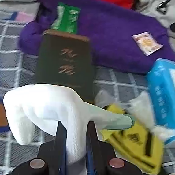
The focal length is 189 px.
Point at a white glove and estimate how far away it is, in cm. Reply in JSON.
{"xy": [54, 109], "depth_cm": 11.3}
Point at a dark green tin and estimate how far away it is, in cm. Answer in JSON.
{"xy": [67, 62], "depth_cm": 25.0}
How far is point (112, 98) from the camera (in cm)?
31.0
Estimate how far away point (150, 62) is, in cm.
35.3
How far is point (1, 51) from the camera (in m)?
0.310
